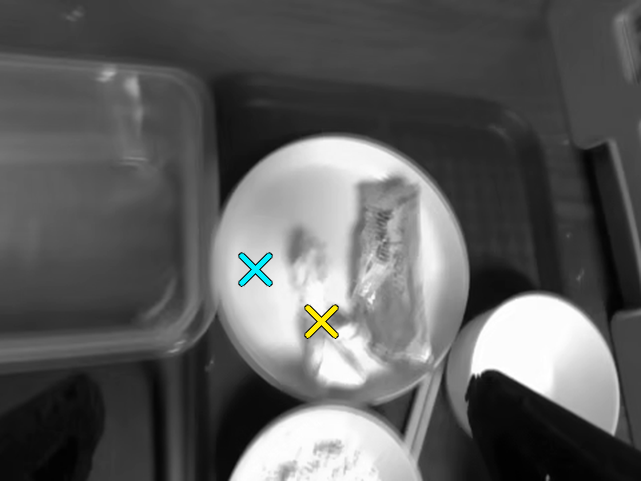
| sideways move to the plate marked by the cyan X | Left by 1.9cm |
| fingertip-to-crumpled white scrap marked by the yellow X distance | 20.2cm |
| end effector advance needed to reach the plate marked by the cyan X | 19.1cm |
